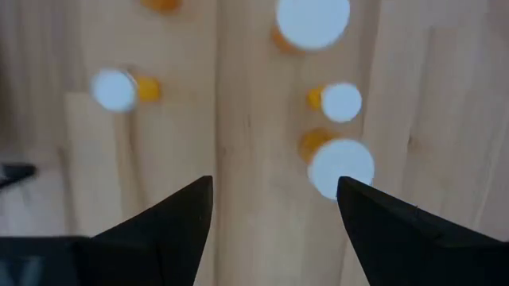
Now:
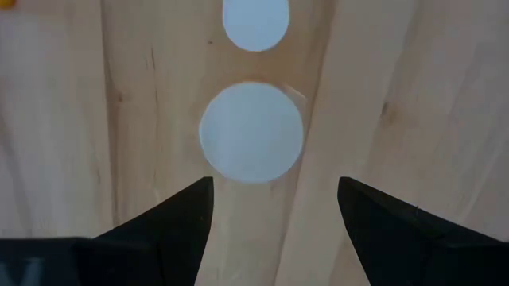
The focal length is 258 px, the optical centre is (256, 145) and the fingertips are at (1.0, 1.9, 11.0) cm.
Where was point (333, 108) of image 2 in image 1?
[374, 143]
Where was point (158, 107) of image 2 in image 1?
[253, 156]
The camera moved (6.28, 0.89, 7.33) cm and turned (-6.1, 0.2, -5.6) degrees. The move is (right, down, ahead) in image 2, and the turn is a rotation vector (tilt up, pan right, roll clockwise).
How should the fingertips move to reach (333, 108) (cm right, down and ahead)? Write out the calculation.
In image 1: (374, 143)
Lens distortion: small
Without the rotation = (374, 143) rotated by (6.1, -0.2, 5.6) degrees = (374, 127)
Disparity in x = 374 - 333 = 41 px
Pixels from centre = 374 - 256 = 118 px
Depth = (focal length × move right - pixels from centre × move ahead) / disparity = (258 × 6.28 - 118 × 7.33) / 41 = (1620.24 - 864.94) / 41 = 755.3 / 41 = 18.4 cm
Right of the camera = (x - centre x) × depth / focal length = (333 - 256) × 18.4 / 258 = 5.5 cm
Down from the camera = (y - centre y) × depth / focal length = (108 - 145) × 18.4 / 258 = -2.6 cm
From the fingertips = (right, down, depth) - fingertips = (5.5, -2.6, 18.4) - (1.0, 1.9, 11.0) = (4.5, -4.5, 7.4) cm
Between the fingers? no
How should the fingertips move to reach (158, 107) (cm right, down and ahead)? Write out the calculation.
In image 1: (253, 156)
Lens distortion: small
Without the rotation = (253, 156) rotated by (6.1, -0.2, 5.6) degrees = (252, 128)
Disparity in x = 252 - 158 = 94 px
Pixels from centre = 252 - 256 = -4 px
Depth = (focal length × move right - pixels from centre × move ahead) / disparity = (258 × 6.28 - (-4) × 7.33) / 94 = (1620.24 - (-29.32)) / 94 = 1649.56 / 94 = 17.5 cm
Right of the camera = (x - centre x) × depth / focal length = (158 - 256) × 17.5 / 258 = -6.6 cm
Down from the camera = (y - centre y) × depth / focal length = (107 - 145) × 17.5 / 258 = -2.6 cm
From the fingertips = (right, down, depth) - fingertips = (-6.6, -2.6, 17.5) - (1.0, 1.9, 11.0) = (-7.6, -4.5, 6.5) cm
Between the fingers? no
